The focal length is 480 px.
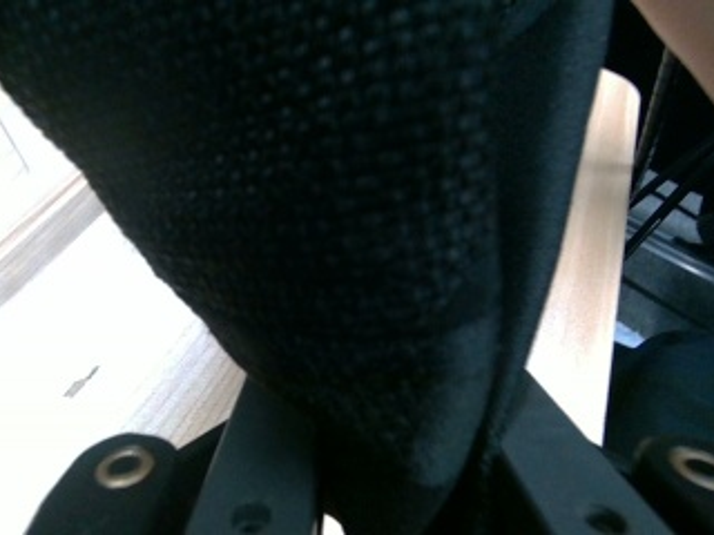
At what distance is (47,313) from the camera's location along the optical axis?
0.226 metres

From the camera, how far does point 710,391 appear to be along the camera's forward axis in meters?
0.311

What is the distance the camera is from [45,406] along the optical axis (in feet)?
0.674

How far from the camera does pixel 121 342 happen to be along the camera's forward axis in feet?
0.753

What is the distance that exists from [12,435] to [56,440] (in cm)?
1.9

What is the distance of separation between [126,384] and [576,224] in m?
0.313

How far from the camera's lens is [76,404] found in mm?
209

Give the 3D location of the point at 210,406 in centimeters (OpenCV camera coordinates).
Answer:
(-7.1, 6.7, 22.6)

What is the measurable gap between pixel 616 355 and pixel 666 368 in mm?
33

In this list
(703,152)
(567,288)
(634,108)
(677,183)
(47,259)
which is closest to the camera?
(47,259)

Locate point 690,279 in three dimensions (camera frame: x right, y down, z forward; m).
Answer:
(0.812, 0.030, 1.249)

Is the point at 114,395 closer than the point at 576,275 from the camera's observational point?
Yes

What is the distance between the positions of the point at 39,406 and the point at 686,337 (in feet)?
1.262

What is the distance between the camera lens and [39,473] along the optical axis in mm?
192

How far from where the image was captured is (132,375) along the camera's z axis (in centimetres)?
22.3

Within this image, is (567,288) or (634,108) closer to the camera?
(567,288)

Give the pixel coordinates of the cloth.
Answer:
(320,201)

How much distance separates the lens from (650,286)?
1.201 m
